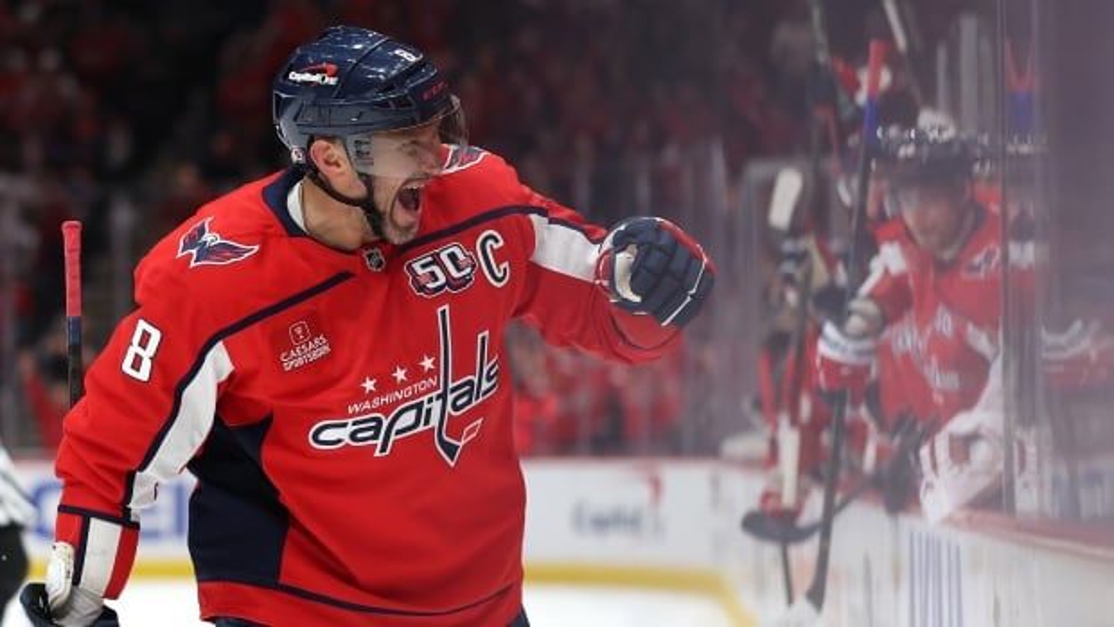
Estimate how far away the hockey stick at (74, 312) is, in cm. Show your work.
Endpoints: (70, 220), (74, 403)
Real size ≈ 24.0 cm
Size in the image = sqrt((74 - 70)^2 + (403 - 220)^2) = 183 px
Focal length ≈ 3750 px
Depth = focal length * real size / size in the image = 3750 * 24.0 / 183 = 491.8 cm
